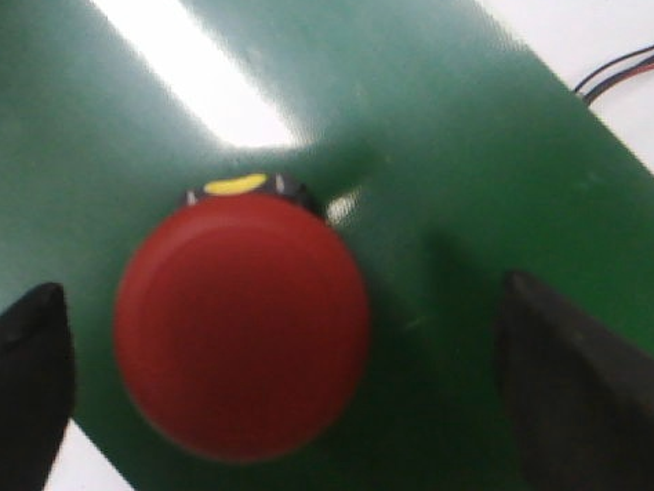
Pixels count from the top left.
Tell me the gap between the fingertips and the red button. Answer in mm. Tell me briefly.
The fingertips are 9 mm from the red button.
